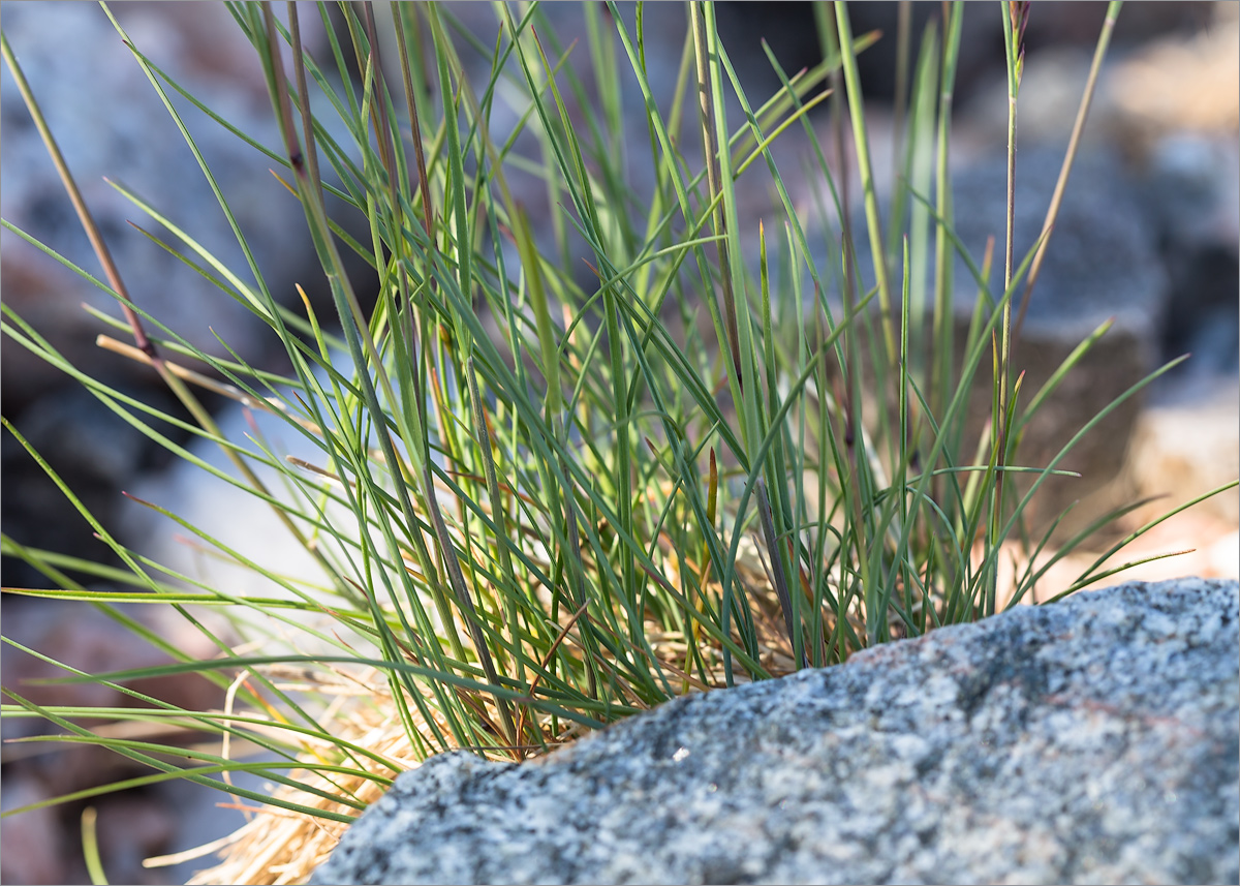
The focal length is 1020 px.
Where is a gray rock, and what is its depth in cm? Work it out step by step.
Position in the image: (1055, 313)
Edges: (1029, 149), (1089, 521)
Span in the image = √((1089 - 1029)² + (521 - 149)²) = 377 px
Physical span ≈ 13.0 cm
Depth = focal length × physical span / span in the image = 1020 × 13.0 / 377 = 35.2 cm
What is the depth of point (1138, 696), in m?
0.13
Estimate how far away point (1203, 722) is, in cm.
12.6
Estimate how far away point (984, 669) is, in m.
0.13
